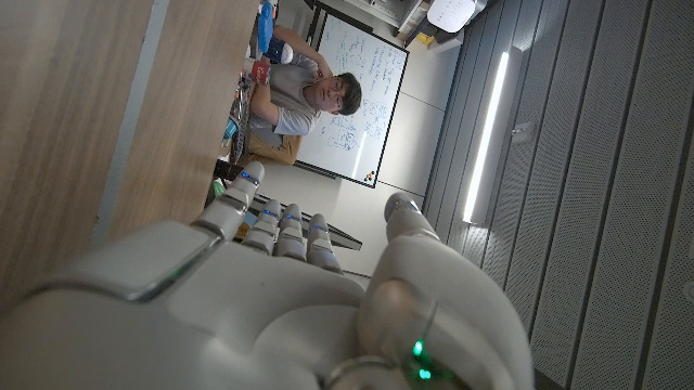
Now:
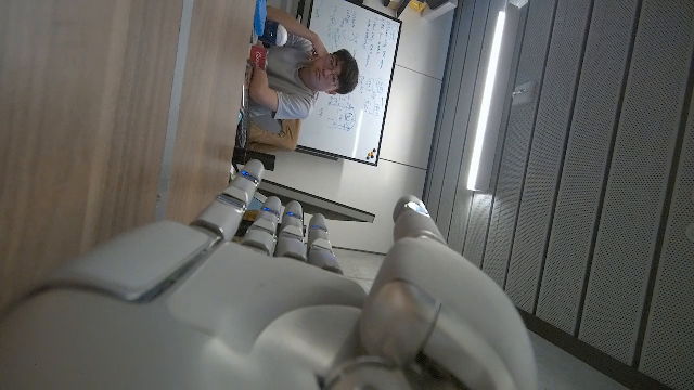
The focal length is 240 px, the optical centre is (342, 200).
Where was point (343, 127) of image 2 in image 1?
[343, 147]
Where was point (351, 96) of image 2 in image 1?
[354, 118]
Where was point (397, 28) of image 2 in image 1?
[404, 58]
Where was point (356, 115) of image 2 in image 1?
[357, 136]
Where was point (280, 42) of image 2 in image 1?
[285, 60]
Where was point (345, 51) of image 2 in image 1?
[350, 75]
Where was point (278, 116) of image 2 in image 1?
[277, 130]
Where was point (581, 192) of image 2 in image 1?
[577, 236]
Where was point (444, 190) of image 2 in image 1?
[439, 219]
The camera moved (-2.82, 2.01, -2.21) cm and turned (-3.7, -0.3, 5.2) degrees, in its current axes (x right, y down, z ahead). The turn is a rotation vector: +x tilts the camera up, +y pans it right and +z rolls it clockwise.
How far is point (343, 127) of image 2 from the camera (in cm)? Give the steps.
Same point in image 1: (343, 147)
Lens distortion: small
With the camera's turn undone = (343, 147) rotated by (3.7, 0.3, -5.2) degrees = (339, 131)
Shift in x = 339 - 343 = -4 px, too small to triangulate
Estimated depth ≈ 200.0 cm
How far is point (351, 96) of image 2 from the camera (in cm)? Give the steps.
Same point in image 1: (354, 118)
Lens distortion: small, but non-square pixels can throw off triangulation
Estimated depth ≈ 199.0 cm
